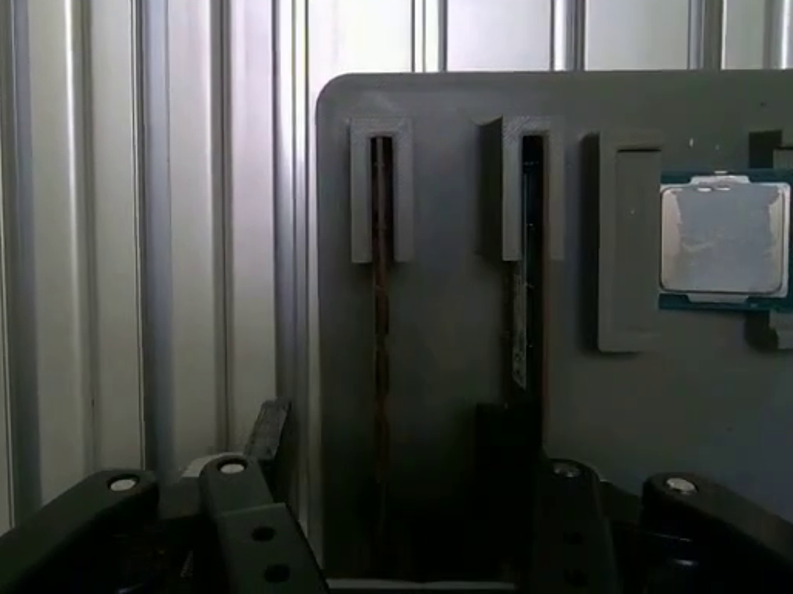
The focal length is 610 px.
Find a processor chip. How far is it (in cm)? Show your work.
Pixel: (730, 224)
Edges: (728, 307), (730, 171)
Apparent size = √((730 - 728)² + (307 - 171)²) = 136 px
True size ≈ 3.6 cm
Depth = focal length × true size / apparent size = 610 × 3.6 / 136 = 16.1 cm
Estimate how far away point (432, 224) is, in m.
0.167
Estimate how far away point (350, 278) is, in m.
0.168
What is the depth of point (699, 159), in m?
0.165
